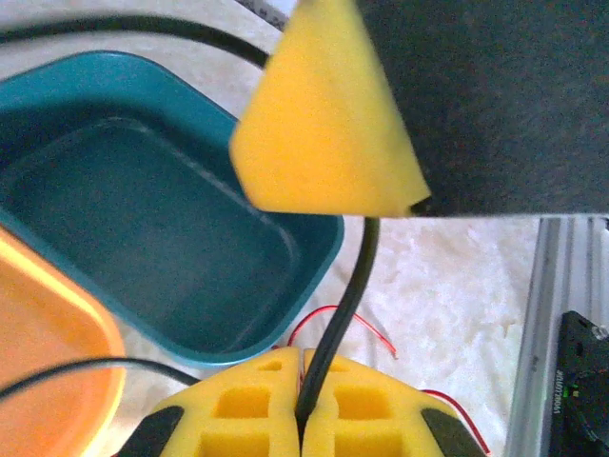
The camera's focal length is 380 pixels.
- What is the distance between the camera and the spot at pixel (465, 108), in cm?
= 4.5
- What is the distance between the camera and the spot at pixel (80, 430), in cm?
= 20.6
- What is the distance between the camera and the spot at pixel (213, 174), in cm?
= 33.0
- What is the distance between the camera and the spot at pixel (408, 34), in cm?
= 4.5
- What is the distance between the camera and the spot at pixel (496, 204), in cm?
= 4.7
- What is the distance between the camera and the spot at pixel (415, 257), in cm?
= 36.5
